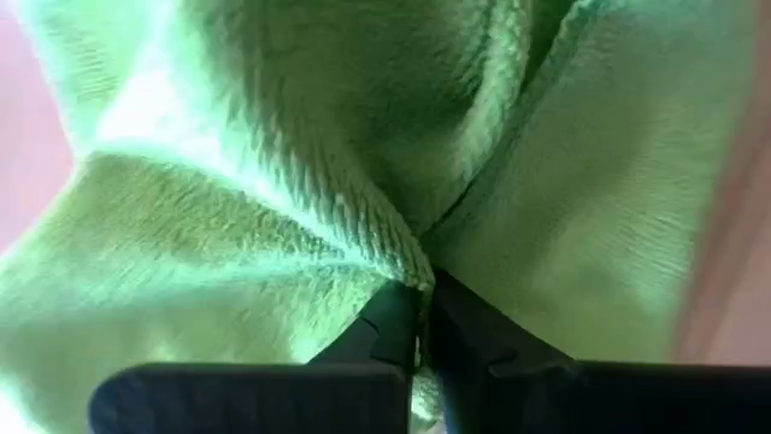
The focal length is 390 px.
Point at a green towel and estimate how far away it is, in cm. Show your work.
Pixel: (330, 144)
Endpoints: (43, 217), (701, 217)
Apparent size = 701 - 43 = 658 px
Real size: about 18.1 cm
Depth = focal length * real size / apparent size = 390 * 18.1 / 658 = 10.7 cm
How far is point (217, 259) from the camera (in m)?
0.11
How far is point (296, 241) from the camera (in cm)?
10.6
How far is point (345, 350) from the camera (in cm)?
6.2
